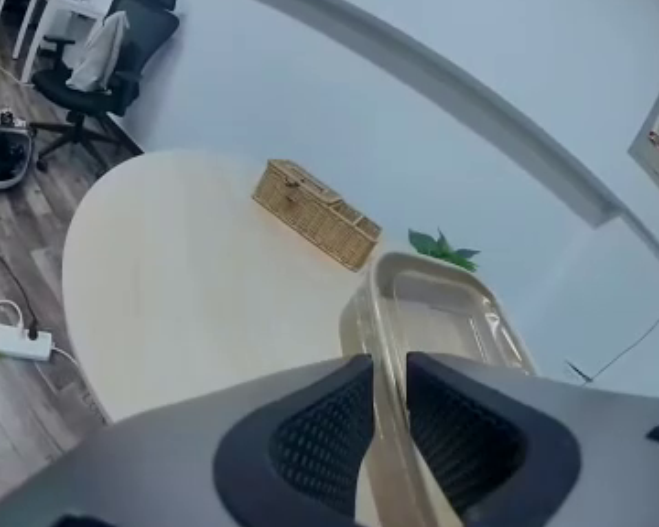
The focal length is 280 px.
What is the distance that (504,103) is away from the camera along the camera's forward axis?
90.9cm

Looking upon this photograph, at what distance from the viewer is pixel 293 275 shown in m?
0.495

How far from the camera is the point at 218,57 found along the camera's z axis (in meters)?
1.364

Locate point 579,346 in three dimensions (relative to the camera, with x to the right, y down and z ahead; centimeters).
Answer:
(133.2, 51.6, 113.6)

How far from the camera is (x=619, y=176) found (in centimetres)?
79.0

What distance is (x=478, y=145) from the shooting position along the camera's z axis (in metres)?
1.094

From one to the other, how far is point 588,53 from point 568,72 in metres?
0.155

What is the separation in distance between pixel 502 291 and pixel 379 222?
75.2 centimetres

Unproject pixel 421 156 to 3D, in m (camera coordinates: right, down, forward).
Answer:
(0.433, -0.510, 1.198)

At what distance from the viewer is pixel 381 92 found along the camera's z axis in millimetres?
1158

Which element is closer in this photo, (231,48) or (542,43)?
(542,43)

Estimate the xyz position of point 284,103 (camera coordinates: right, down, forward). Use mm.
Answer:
(-263, -838, 1330)

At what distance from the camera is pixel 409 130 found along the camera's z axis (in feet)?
3.866

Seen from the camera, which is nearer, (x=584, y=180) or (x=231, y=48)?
(x=584, y=180)

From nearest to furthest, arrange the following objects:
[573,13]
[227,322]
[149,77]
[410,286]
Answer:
[410,286], [227,322], [573,13], [149,77]

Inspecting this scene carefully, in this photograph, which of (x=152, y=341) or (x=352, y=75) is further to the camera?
(x=352, y=75)

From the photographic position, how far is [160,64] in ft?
4.954

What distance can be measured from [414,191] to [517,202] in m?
0.516

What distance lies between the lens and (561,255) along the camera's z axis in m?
1.116

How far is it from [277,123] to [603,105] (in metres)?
1.621

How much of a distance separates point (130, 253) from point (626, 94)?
175.5cm

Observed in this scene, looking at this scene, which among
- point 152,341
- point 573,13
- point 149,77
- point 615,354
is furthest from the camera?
point 149,77

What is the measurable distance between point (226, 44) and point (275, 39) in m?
0.342
